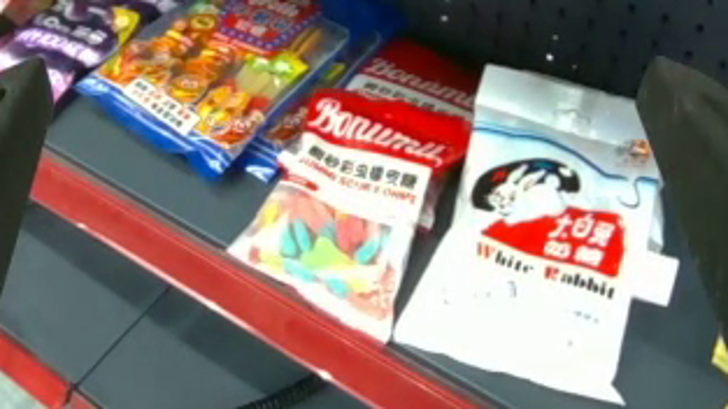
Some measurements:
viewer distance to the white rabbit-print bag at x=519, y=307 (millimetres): 476
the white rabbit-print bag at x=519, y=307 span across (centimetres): 11.7
